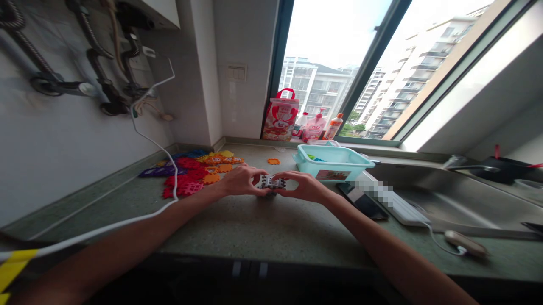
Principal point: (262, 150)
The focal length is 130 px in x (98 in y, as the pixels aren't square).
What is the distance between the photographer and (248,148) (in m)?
0.717

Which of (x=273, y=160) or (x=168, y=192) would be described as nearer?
(x=168, y=192)

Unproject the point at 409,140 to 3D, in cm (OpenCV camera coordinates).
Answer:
(91.9, -8.1, 82.0)

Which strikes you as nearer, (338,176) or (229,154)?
(338,176)

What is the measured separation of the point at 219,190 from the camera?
31.1 centimetres

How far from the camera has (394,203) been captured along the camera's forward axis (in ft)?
1.264

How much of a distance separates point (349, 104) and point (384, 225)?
28.48 inches

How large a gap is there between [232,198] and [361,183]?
48.2 centimetres

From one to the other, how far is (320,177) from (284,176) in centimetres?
21.8

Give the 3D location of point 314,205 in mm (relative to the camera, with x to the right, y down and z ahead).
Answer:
(151, 213, 383)

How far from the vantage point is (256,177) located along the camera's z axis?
1.229 ft

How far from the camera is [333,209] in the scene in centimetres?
29.9

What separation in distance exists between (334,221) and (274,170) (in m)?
0.280

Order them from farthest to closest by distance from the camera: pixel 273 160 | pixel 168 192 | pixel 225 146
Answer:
pixel 225 146, pixel 273 160, pixel 168 192

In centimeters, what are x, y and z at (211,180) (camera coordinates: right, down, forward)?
(-17.5, 13.2, 44.4)

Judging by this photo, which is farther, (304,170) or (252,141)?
(252,141)

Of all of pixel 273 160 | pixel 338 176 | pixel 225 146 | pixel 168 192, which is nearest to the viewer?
pixel 168 192

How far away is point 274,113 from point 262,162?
0.303 metres

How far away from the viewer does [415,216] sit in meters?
0.347

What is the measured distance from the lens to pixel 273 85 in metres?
0.678

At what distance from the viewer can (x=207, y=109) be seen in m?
0.524

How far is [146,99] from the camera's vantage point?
42.0cm

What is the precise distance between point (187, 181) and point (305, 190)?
356 mm
